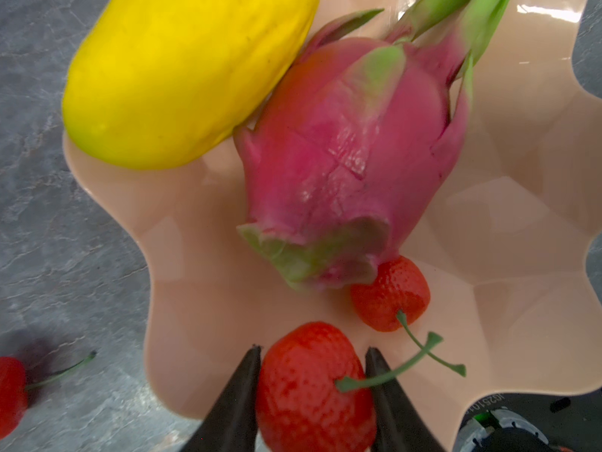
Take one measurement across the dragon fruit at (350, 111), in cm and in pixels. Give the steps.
Physical size ≈ 7.4 cm
Edge pixels: (287, 72), (448, 173)
Size in pixels = √((448 - 287)² + (173 - 72)²) = 190 px
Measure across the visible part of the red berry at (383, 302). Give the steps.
Physical size ≈ 3.6 cm
Edge pixels: (361, 319), (422, 275)
Size in pixels = √((422 - 361)² + (319 - 275)²) = 75 px
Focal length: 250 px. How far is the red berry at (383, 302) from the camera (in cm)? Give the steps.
Distance from the camera = focal length × physical size / size in pixels = 250 × 3.6 / 75 = 12.0 cm
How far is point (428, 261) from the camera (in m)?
0.16
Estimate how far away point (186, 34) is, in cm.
7.6
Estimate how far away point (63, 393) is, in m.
0.15
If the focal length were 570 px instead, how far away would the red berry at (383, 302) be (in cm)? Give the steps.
Distance from the camera = focal length × physical size / size in pixels = 570 × 3.6 / 75 = 27.4 cm
